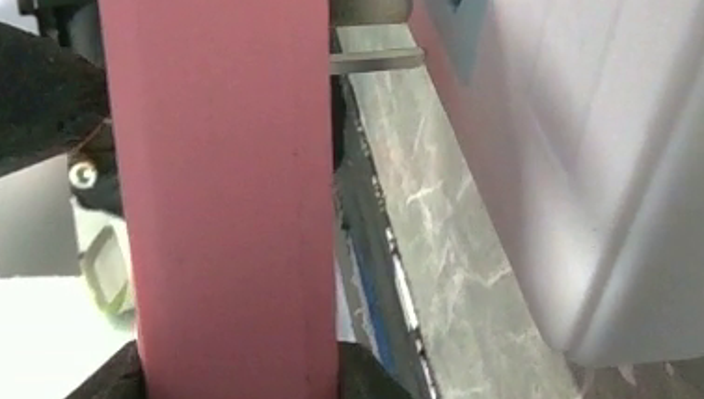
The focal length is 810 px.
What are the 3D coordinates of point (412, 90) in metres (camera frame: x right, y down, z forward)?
(0.019, -0.036, 0.277)

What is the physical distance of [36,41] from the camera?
12.7 cm

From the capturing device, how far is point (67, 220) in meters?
1.116

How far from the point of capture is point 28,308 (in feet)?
11.347

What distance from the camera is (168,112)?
4.25 inches

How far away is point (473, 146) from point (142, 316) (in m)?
0.054

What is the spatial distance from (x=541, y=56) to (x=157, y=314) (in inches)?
2.44

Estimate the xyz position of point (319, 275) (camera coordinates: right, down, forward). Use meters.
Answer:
(-0.005, 0.011, 0.115)

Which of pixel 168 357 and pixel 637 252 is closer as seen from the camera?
pixel 637 252

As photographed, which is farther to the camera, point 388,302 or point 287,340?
point 388,302

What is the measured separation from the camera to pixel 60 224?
3.621ft

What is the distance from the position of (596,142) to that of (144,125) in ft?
0.190

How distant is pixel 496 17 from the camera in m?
0.107

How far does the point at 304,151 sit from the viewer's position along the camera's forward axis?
0.363 feet

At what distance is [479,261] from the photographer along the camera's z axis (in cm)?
22.6

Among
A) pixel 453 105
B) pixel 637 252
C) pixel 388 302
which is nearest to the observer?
pixel 637 252

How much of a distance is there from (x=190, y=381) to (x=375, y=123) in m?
0.238

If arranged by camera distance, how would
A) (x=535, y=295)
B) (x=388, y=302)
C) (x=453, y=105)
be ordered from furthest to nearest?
(x=388, y=302), (x=453, y=105), (x=535, y=295)

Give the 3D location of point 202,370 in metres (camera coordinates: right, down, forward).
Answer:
(-0.022, 0.025, 0.117)

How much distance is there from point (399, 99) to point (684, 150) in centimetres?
22.6

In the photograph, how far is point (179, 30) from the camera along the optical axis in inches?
4.16

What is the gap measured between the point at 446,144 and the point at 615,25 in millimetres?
166
